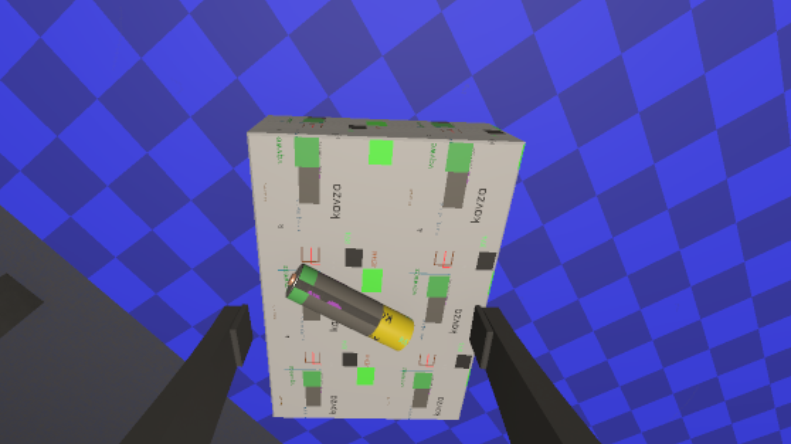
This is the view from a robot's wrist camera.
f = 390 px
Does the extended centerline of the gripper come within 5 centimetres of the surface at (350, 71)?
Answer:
no
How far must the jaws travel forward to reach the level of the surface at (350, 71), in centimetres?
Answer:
4.2 centimetres
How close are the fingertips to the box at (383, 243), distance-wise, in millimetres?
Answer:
36 millimetres
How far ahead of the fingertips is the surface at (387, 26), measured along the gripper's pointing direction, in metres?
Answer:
0.042 metres
